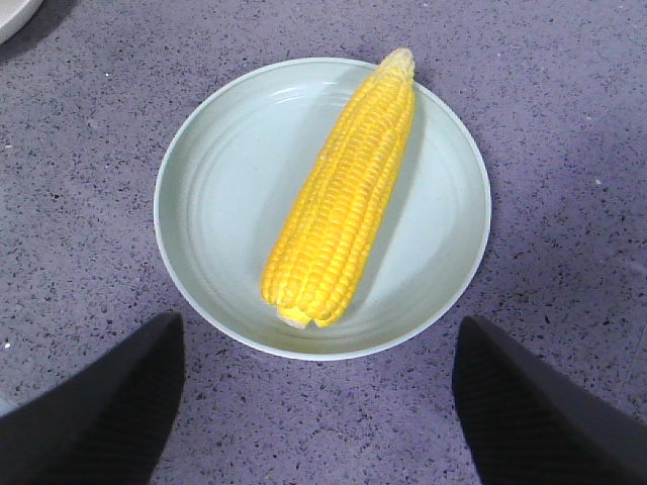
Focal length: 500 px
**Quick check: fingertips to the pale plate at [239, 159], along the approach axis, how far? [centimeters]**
around 21.7 centimeters

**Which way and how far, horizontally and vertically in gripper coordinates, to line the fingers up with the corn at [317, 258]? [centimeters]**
left by 0.1 centimeters; down by 3.6 centimeters

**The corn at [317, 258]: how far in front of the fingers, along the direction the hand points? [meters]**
around 0.130 meters

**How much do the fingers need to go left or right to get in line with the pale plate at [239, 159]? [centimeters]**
left by 5.2 centimeters

